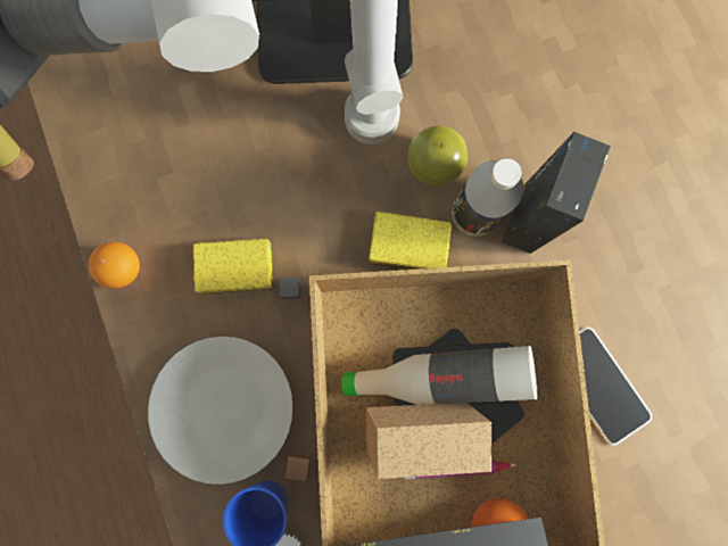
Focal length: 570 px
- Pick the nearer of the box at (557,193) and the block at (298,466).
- The box.
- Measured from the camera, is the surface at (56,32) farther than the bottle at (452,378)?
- Nope.
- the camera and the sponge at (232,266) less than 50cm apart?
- Nope.
